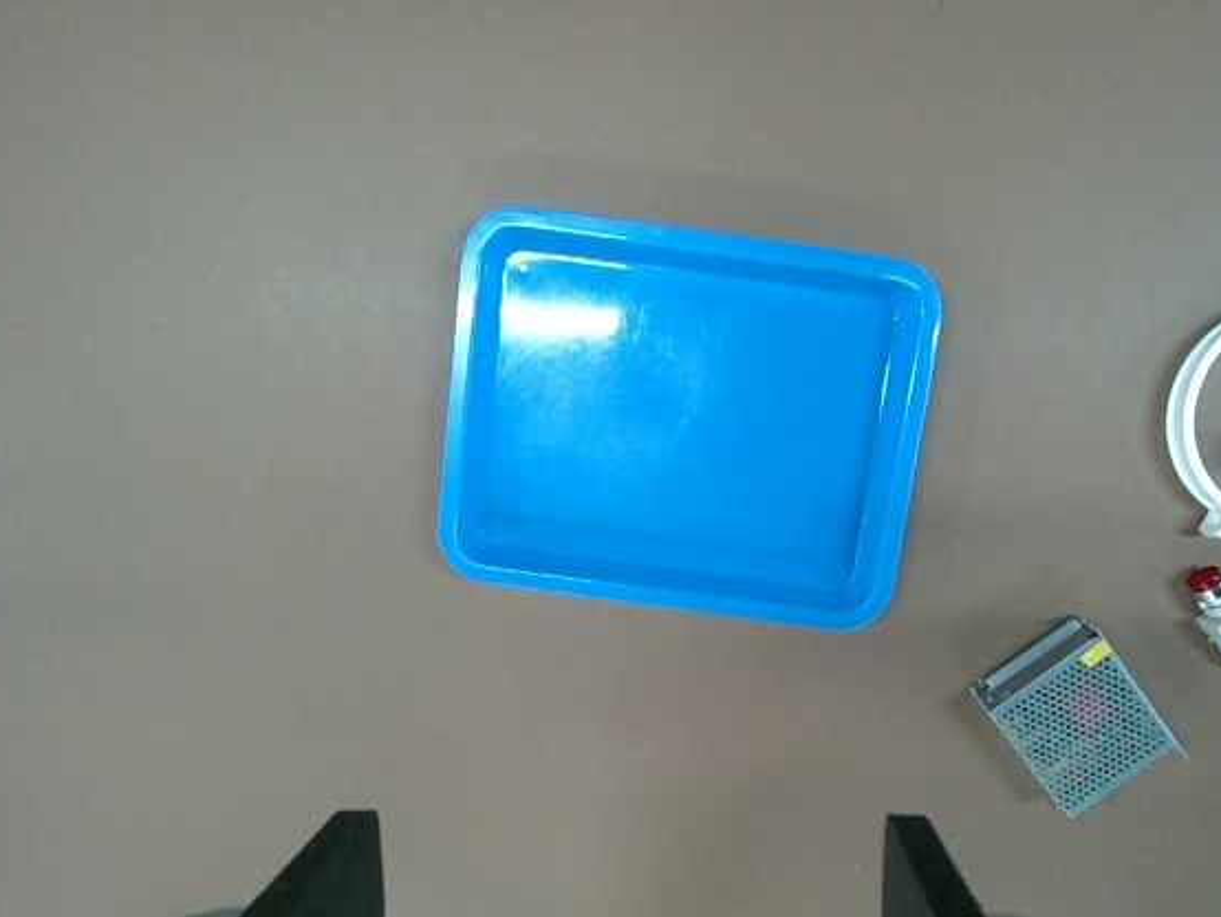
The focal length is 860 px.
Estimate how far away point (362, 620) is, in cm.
66.0
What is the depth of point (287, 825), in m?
0.688
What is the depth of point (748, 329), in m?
0.621
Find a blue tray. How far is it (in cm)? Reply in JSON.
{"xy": [686, 408], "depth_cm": 63.1}
